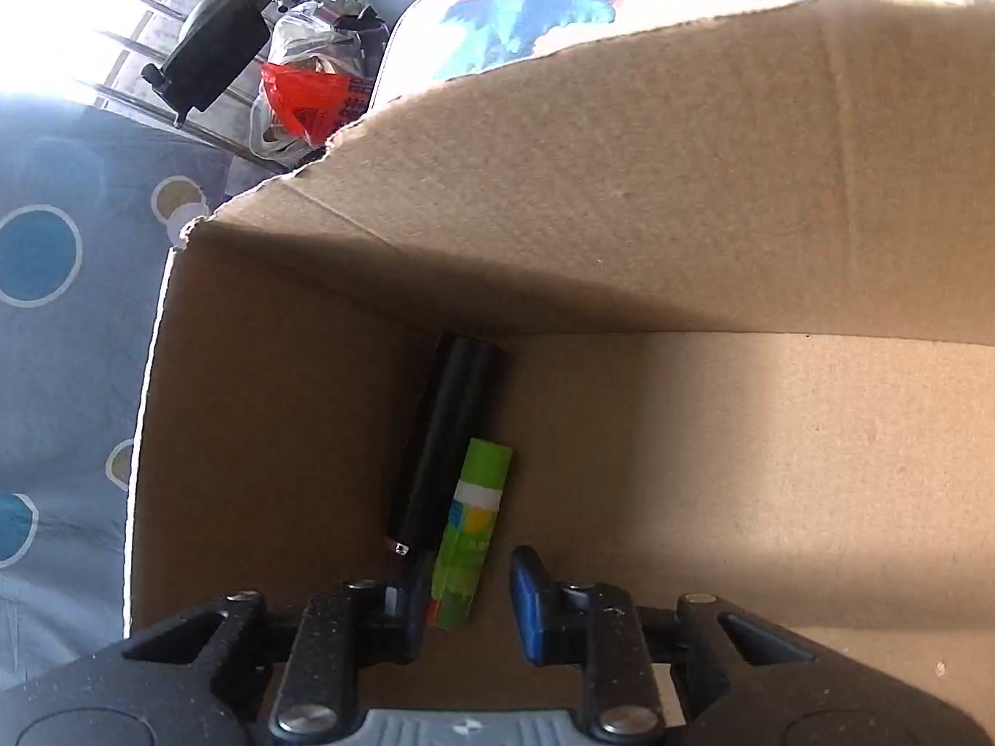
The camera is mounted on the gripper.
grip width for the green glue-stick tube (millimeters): 16
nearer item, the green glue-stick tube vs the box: box
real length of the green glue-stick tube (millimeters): 68
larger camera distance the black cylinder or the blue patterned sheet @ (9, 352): blue patterned sheet
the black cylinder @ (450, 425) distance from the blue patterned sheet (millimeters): 1107
